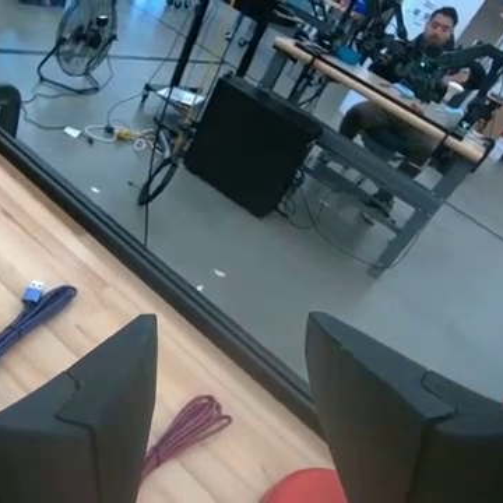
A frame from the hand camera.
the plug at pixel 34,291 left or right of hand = Left.
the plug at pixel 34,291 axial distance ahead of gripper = 29.3 cm.
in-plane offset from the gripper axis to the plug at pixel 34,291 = 16.1 cm to the left, then 12.7 cm down.
